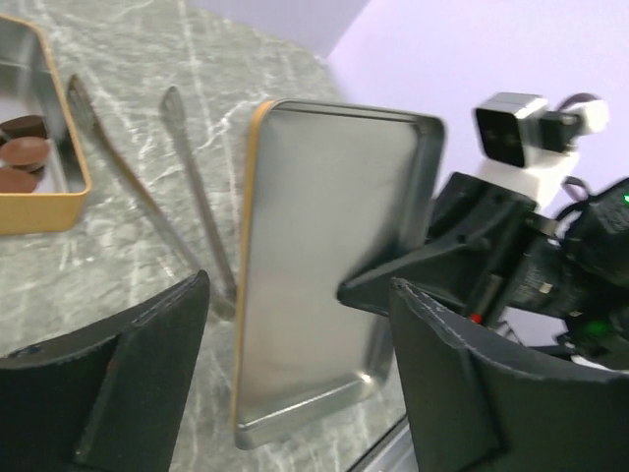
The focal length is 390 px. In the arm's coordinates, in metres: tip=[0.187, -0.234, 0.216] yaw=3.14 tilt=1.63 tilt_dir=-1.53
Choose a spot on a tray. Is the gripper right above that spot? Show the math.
Tray: at (341, 176)
Spot straight below the gripper: (126, 422)
Offset right in the image ~ 0.015 m
Offset up in the image ~ 0.069 m
Image right, in the arm's axes = (cos(yaw), sin(yaw)) = (cos(3.14), sin(3.14)) = (-1.000, 0.002)
Image up, in the arm's axes = (-sin(yaw), cos(yaw)) = (-0.002, -1.000)
Move = offset right * image right + offset up * image up = 0.015 * (-1.000, 0.002) + 0.069 * (-0.002, -1.000) = (-0.015, -0.069) m
Target = tip + move = (0.187, -0.234) + (-0.015, -0.069) = (0.172, -0.303) m
Distance to move = sqrt((-0.015)**2 + (-0.069)**2) = 0.071 m
Lined up (within 0.02 m)? 0.071 >= 0.02, so no
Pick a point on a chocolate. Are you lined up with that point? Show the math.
Chocolate: at (23, 152)
Spot straight below the gripper: (126, 422)
Offset right in the image ~ -0.148 m
Offset up in the image ~ 0.166 m
Image right, in the arm's axes = (cos(yaw), sin(yaw)) = (cos(3.14), sin(3.14)) = (-1.000, 0.002)
Image up, in the arm's axes = (-sin(yaw), cos(yaw)) = (-0.002, -1.000)
Move = offset right * image right + offset up * image up = -0.148 * (-1.000, 0.002) + 0.166 * (-0.002, -1.000) = (0.148, -0.166) m
Target = tip + move = (0.187, -0.234) + (0.148, -0.166) = (0.335, -0.400) m
Distance to move = sqrt(0.148**2 + (-0.166)**2) = 0.222 m
Lined up (within 0.02 m)? 0.222 >= 0.02, so no
